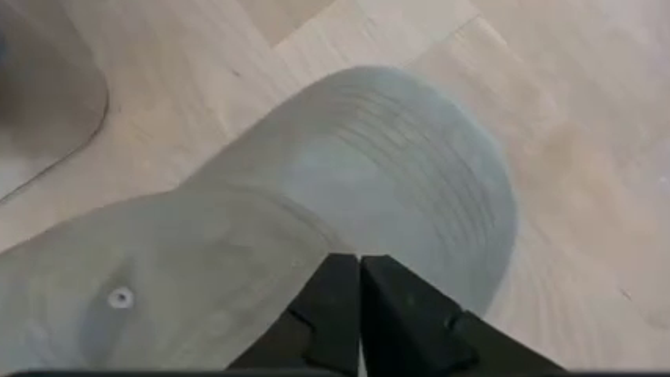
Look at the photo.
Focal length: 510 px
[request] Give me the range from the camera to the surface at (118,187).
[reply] 25.9 cm
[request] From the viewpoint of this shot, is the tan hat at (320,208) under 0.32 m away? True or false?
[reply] True
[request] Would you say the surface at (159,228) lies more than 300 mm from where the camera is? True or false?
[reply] False
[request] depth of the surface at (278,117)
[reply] 24.2 cm
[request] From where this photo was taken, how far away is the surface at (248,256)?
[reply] 17.8 cm
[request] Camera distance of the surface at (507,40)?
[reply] 25.4 cm
